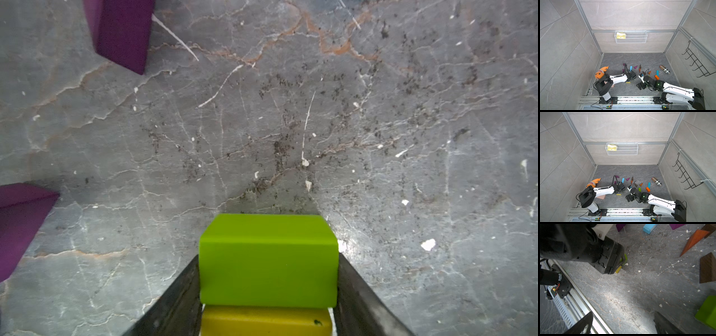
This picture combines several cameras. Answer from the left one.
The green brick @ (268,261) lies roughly 2.0 cm from the fingertips.
